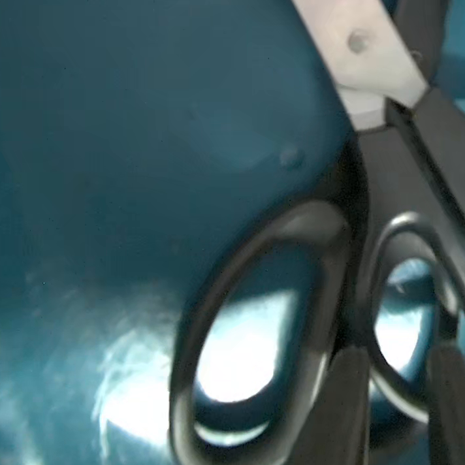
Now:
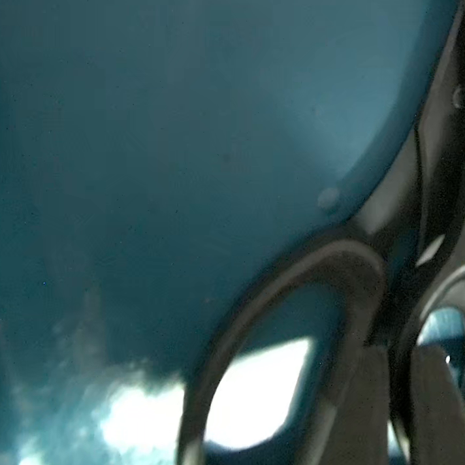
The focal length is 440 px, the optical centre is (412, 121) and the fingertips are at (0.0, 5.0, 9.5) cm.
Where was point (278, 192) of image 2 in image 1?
[242, 162]
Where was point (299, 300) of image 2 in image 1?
[274, 258]
